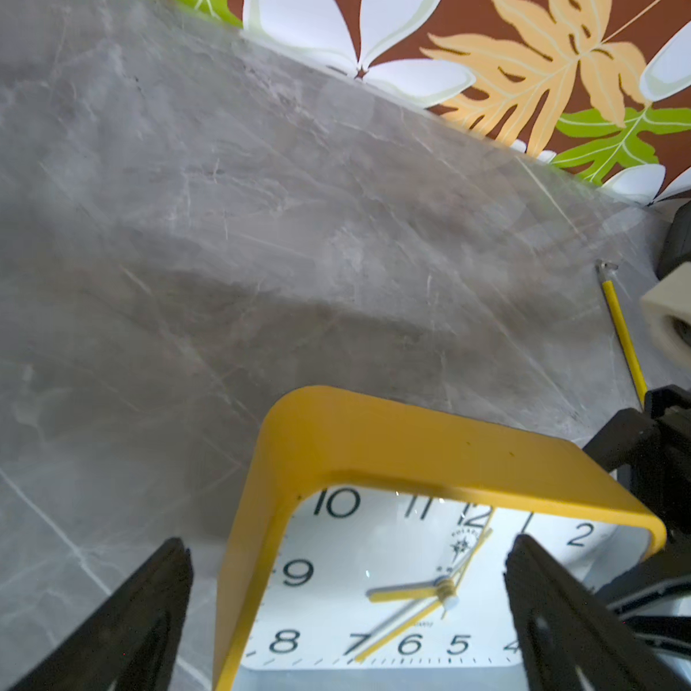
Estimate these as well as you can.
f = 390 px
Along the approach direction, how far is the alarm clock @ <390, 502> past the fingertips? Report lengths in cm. The alarm clock @ <390, 502> is 1.5 cm ahead.
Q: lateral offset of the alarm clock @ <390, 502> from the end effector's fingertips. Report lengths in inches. About 0.5 in right.
